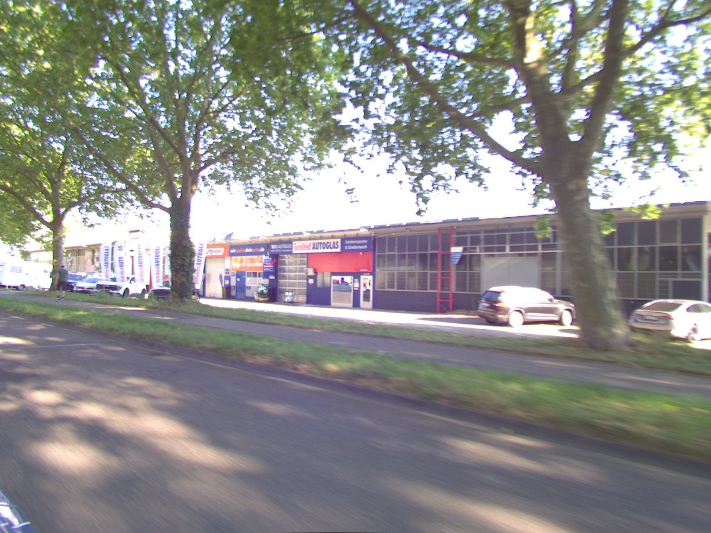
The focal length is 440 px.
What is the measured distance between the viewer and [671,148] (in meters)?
11.5

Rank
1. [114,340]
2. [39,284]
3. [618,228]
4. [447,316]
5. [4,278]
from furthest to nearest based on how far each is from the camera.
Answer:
[39,284] > [4,278] > [447,316] > [618,228] > [114,340]

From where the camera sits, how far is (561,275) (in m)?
22.6

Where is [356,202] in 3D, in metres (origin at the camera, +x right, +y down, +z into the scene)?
(0.03, -1.81, 12.88)

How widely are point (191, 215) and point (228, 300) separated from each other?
22.5 m

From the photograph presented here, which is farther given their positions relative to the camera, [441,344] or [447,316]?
[447,316]

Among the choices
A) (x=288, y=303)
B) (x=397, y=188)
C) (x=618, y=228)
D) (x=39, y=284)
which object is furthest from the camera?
(x=39, y=284)

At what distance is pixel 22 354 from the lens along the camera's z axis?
31.4ft

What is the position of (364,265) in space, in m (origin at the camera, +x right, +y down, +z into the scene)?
(0.60, -0.06, 30.28)

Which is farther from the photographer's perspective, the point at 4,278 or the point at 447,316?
the point at 4,278

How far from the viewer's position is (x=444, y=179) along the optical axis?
16878 millimetres

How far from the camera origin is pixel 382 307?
29188 mm

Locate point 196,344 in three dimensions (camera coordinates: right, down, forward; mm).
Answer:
(-3430, 1632, 9409)

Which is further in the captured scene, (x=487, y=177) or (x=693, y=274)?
(x=693, y=274)

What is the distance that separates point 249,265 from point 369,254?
13.2 m

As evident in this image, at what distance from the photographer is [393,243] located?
2960cm

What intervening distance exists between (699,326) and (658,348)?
10235 millimetres

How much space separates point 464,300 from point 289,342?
17081 millimetres

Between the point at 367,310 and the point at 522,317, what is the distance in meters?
14.9

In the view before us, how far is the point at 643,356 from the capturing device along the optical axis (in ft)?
25.8

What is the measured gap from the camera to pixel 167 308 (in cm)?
2025

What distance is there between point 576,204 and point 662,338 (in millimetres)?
3013

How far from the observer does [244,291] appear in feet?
127
